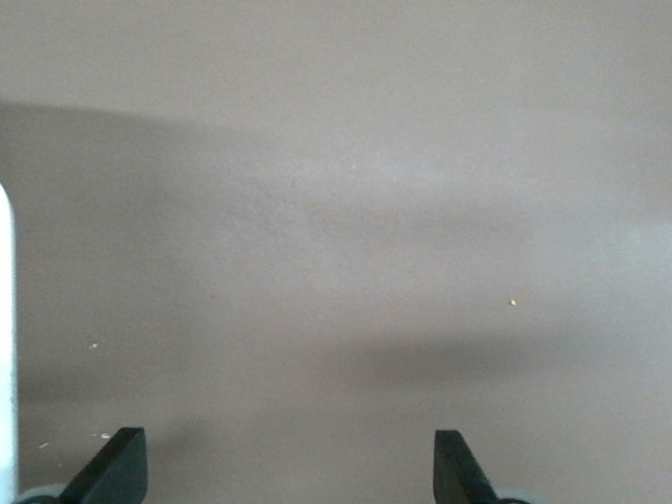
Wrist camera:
Tell me if point (557, 316) is nearer to the camera than 80 cm.
Yep

Let me know the depth of point (173, 431). (in centimetres)
About 29.7 cm

By how much does the camera's distance to point (647, 174) exceed its distance to point (53, 224), in centimetres?
About 18.0 cm

